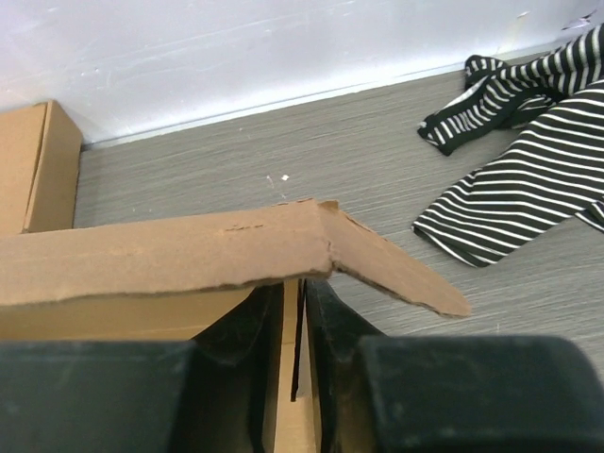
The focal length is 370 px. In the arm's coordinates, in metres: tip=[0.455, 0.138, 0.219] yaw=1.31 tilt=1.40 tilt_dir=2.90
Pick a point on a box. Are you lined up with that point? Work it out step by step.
Box: at (41, 139)
Going straight down, the gripper lands at: (328, 365)
Offset right in the picture: about -0.309 m
Offset up in the picture: about 0.240 m
Picture right, in the arm's axes = (cos(yaw), sin(yaw)) = (cos(1.31), sin(1.31)) = (0.258, 0.966)
Picture up, in the arm's axes = (-sin(yaw), cos(yaw)) = (-0.966, 0.258)
Move = offset right * picture right + offset up * picture up = -0.309 * (0.258, 0.966) + 0.240 * (-0.966, 0.258) = (-0.312, -0.237) m
New position = tip + move = (0.455, 0.138) + (-0.312, -0.237) = (0.143, -0.099) m
Length of the move = sqrt((-0.312)^2 + (-0.237)^2) = 0.392 m
Lined up (within 0.02 m)? 0.392 >= 0.02, so no
